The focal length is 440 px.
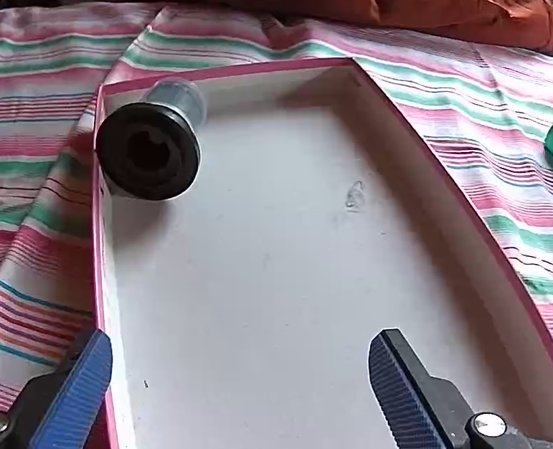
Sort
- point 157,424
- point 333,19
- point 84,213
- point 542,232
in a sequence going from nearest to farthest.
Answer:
point 157,424 → point 84,213 → point 542,232 → point 333,19

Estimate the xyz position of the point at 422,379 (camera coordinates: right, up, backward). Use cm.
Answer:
(3.3, -3.4, -9.0)

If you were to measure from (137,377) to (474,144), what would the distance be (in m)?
0.279

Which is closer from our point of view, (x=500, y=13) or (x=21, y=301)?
(x=21, y=301)

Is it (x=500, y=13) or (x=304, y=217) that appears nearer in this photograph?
(x=304, y=217)

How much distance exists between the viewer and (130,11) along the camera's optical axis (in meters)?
0.416

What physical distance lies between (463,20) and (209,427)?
1.544 feet

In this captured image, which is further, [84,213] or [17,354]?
[84,213]

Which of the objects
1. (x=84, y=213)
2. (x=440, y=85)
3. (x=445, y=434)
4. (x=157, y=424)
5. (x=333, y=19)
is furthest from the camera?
(x=333, y=19)

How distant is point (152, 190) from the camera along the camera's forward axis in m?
0.241

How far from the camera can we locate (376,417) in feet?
0.581

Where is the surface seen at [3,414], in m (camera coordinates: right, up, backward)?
(-0.053, -0.038, -0.069)

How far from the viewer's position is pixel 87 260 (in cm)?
22.0

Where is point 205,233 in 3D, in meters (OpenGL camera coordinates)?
(-0.038, -0.005, -0.235)

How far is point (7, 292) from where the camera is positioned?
19.5cm

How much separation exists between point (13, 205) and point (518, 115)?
42.5 cm

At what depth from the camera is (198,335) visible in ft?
0.645

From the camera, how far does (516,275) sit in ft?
0.636

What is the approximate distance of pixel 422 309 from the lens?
0.703 ft

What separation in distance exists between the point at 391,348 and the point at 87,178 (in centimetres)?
22.3

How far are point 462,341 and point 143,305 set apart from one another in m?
0.160

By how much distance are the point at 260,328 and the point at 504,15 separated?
467 mm

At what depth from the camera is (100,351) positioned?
0.102 meters
